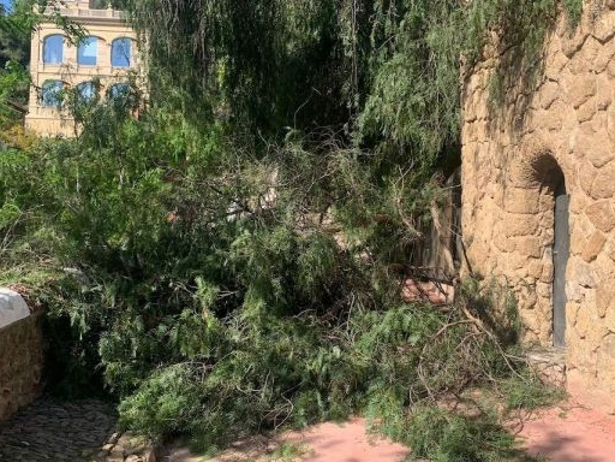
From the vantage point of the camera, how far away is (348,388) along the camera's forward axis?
566 centimetres

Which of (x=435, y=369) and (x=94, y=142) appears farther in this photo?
(x=94, y=142)

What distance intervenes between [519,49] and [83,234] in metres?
4.31

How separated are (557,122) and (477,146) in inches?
62.9

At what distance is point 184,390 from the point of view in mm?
5531

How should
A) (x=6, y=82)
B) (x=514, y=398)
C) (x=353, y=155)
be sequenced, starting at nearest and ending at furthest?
(x=514, y=398) < (x=353, y=155) < (x=6, y=82)

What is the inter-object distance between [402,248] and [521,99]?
1.93m

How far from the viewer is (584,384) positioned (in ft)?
17.2

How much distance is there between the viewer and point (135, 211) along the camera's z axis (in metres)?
7.04

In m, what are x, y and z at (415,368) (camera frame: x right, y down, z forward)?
(0.86, 1.10, 5.64)

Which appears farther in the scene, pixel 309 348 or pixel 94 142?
pixel 94 142

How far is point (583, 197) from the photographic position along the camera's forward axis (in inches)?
205

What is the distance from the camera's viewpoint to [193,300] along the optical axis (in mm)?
6546

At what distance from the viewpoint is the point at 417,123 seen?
25.1ft

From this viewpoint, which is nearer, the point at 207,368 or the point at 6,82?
the point at 207,368

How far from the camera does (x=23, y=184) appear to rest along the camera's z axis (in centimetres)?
837

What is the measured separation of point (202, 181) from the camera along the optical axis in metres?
7.42

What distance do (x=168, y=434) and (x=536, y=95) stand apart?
13.1 ft

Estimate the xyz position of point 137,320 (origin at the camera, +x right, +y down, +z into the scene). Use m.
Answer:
(-1.45, 0.77, 6.20)

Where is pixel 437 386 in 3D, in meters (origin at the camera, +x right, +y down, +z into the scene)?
(1.02, 1.21, 5.51)

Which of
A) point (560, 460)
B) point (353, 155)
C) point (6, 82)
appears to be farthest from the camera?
point (6, 82)

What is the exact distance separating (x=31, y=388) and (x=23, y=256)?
1.25 m

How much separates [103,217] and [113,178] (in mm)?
1182
